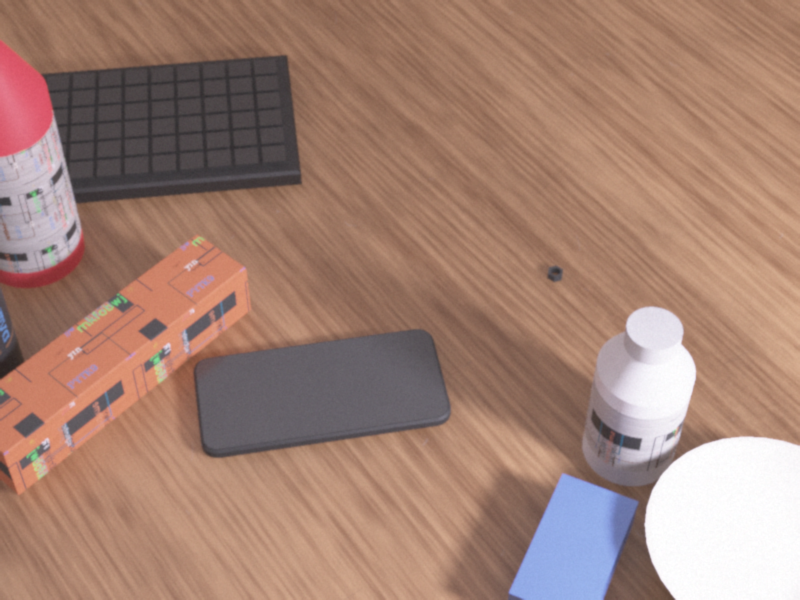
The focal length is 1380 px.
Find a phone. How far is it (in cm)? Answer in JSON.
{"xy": [319, 393], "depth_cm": 84.0}
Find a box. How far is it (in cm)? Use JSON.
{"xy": [115, 357], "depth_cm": 81.5}
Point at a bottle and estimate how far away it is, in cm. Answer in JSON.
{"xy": [638, 400], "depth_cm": 74.9}
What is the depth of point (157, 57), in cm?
106.1
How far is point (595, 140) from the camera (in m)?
1.00
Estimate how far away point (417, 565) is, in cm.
77.2
